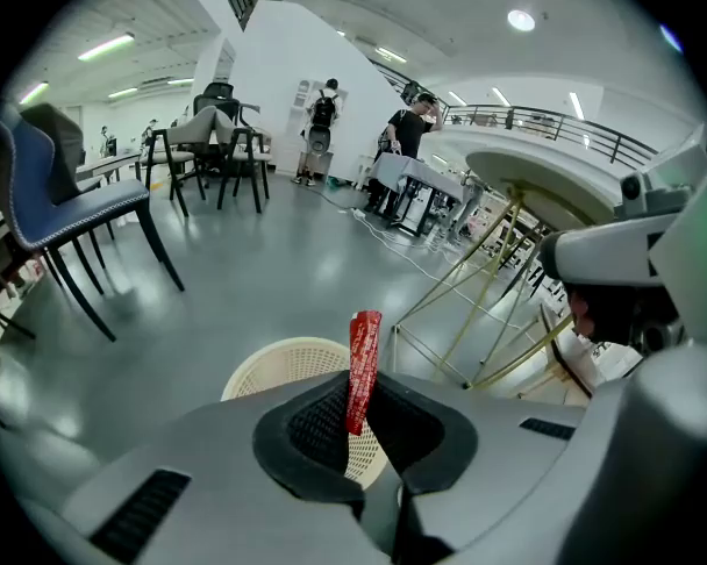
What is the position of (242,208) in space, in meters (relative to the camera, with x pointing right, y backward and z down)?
(-1.008, -1.378, -0.669)

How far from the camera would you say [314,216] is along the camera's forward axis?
1665mm

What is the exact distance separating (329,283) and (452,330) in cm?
76.4

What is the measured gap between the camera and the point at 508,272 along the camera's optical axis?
2.67 m

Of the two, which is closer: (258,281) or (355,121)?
(258,281)

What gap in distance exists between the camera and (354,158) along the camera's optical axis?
3679 millimetres

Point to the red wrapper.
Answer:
(361, 360)

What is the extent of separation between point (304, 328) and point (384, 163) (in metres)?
2.04

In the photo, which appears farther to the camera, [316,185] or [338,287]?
[316,185]

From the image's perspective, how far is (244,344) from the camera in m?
0.55

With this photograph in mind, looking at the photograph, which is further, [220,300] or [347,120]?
[347,120]

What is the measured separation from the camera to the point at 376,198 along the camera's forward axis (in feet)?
8.64

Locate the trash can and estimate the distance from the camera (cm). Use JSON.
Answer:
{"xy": [291, 369], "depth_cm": 34.5}

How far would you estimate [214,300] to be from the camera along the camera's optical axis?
0.63 m

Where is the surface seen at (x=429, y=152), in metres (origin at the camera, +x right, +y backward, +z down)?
(3.151, -5.978, -5.405)

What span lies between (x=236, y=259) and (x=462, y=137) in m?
6.74

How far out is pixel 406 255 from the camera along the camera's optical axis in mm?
1584

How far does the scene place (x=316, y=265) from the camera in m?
1.03

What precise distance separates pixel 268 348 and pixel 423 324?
2.669ft
